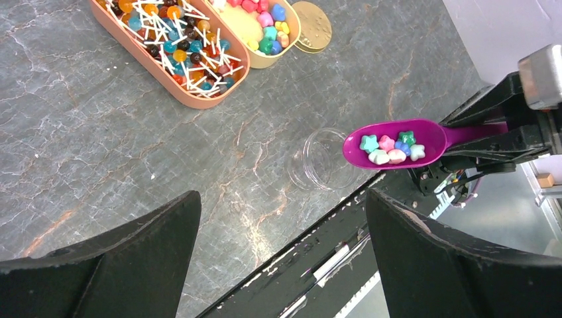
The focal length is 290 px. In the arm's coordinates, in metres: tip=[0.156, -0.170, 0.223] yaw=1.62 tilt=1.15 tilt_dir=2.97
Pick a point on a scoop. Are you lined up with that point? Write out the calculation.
Scoop: at (438, 137)
Spot straight below the gripper: (204, 210)
Gap right in the image ≈ 0.243 m
Gap up in the image ≈ 0.083 m
Image right, in the arm's axes = (cos(yaw), sin(yaw)) = (cos(1.62), sin(1.62)) = (-0.049, 0.999)
Image up, in the arm's axes = (-sin(yaw), cos(yaw)) = (-0.999, -0.049)
Move = gap right × image right + gap up × image up = 0.243 × (-0.049, 0.999) + 0.083 × (-0.999, -0.049) = (-0.095, 0.239) m
Target = tip + move = (0.156, -0.170) + (-0.095, 0.239) = (0.061, 0.069) m
Length of the move = √((-0.095)² + 0.239²) = 0.257 m
Lined up (within 0.02 m)? 0.257 ≥ 0.02, so no
